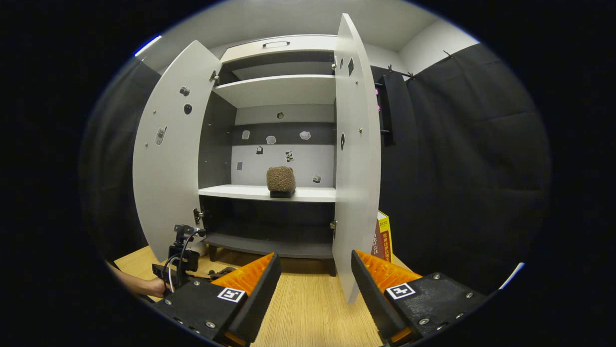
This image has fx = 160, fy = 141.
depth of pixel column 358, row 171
About 0.236 m.
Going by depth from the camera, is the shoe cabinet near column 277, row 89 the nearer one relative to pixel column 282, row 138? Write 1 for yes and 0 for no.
1
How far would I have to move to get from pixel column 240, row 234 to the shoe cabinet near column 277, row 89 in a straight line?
About 0.672 m.
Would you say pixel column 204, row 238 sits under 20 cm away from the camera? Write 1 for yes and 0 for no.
0
